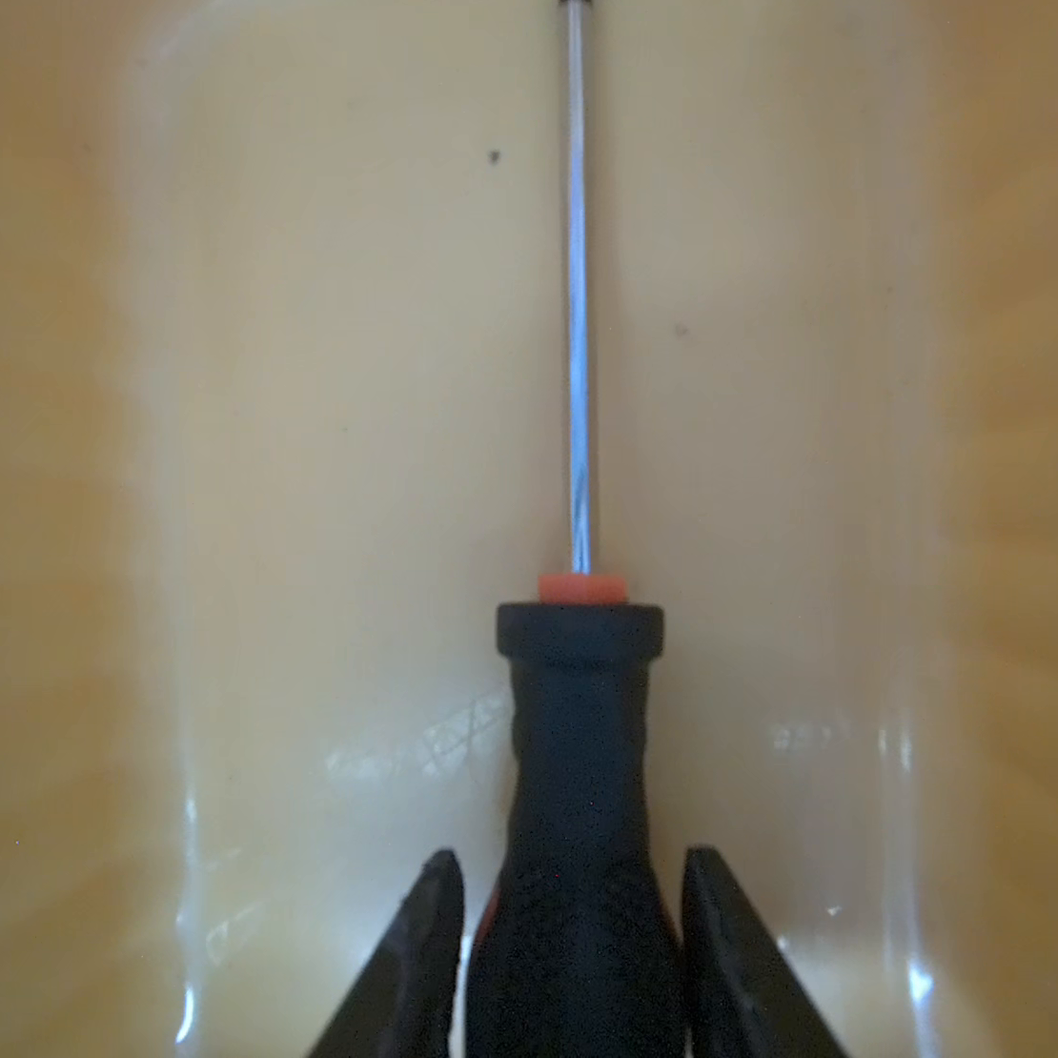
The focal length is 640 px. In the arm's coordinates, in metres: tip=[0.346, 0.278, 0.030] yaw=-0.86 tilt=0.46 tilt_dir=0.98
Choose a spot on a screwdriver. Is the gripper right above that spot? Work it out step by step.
Screwdriver: at (575, 956)
Spot straight below the gripper: (568, 880)
Gap right in the picture ≈ 0.003 m
Gap up in the picture ≈ 0.000 m
Picture right, in the arm's axes = (cos(yaw), sin(yaw)) = (cos(-0.86), sin(-0.86)) = (0.652, -0.758)
Picture up, in the arm's axes = (-sin(yaw), cos(yaw)) = (0.758, 0.652)
Move = gap right × picture right + gap up × picture up = 0.003 × (0.652, -0.758) + 0.000 × (0.758, 0.652) = (0.002, -0.002) m
Goal = tip + move = (0.346, 0.278) + (0.002, -0.002) = (0.348, 0.276) m
Distance to move = √(0.002² + (-0.002)²) = 0.003 m
Lined up (within 0.02 m)? 0.003 < 0.02, so yes
